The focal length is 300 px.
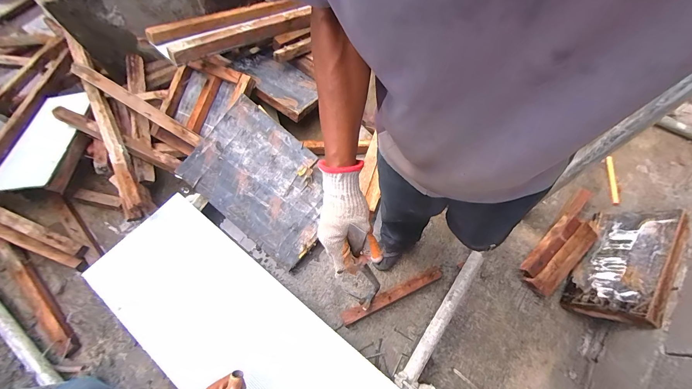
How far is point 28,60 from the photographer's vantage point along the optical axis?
1.500 meters

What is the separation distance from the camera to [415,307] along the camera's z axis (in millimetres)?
1098

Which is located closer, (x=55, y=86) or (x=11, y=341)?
(x=11, y=341)

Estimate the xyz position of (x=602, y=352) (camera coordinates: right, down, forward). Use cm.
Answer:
(82.6, 50.8, 95.8)

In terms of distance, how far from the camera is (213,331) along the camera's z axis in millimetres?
1052

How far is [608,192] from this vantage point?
1.244m

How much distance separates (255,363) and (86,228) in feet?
2.941

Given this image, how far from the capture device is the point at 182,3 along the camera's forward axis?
1413mm

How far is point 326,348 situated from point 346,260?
0.844 meters

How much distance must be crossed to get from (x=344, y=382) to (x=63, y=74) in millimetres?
1975

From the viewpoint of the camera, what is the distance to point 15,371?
1.002 metres

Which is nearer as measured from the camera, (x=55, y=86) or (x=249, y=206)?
(x=249, y=206)

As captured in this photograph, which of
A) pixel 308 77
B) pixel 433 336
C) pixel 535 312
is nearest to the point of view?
pixel 433 336

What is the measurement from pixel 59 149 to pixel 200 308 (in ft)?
3.858

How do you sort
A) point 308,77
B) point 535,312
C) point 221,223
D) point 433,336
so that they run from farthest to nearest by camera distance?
1. point 308,77
2. point 221,223
3. point 535,312
4. point 433,336

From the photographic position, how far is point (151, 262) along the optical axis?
3.468ft

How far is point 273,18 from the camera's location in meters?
1.351

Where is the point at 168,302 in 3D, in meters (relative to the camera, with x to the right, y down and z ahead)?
(-0.622, 0.377, 1.042)

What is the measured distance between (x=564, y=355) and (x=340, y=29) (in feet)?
4.106

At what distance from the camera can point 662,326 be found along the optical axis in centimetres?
83.8

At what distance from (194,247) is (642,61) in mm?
1261

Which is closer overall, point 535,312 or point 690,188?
point 535,312

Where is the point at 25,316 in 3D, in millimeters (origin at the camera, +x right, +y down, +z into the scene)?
(-1147, 437, 1067)
